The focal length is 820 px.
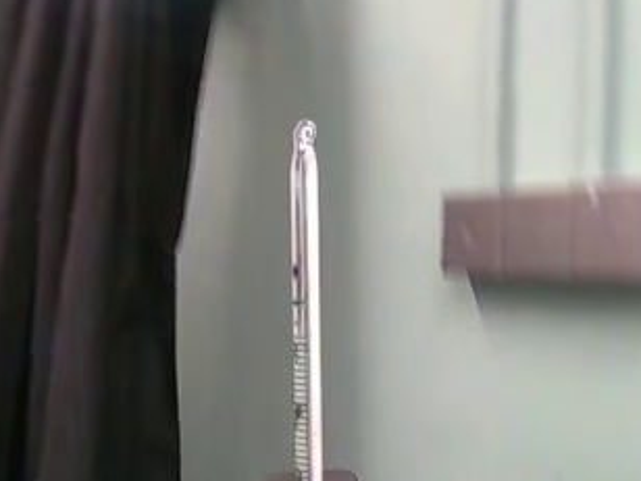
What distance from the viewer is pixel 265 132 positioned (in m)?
1.30

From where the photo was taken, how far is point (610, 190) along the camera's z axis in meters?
0.74

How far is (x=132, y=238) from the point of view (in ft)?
3.67

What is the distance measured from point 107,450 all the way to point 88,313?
18.2cm

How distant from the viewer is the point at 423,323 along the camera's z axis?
3.204 ft

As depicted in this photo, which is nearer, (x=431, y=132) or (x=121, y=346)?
(x=431, y=132)

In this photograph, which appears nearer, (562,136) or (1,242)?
(562,136)

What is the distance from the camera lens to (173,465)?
46.08 inches

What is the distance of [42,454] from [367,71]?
25.48 inches

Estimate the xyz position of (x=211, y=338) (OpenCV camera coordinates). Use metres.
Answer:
(-0.187, 0.166, 1.395)

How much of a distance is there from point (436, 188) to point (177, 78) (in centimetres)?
45.5

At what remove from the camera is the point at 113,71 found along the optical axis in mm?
1083

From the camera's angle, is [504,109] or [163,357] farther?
[163,357]

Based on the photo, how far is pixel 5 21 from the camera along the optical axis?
120.4 cm

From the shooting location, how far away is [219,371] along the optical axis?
4.460 feet

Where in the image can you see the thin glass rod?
(306, 315)

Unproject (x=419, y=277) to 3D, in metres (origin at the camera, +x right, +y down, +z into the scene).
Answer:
(0.115, 0.044, 0.989)

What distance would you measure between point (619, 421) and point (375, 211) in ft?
1.35
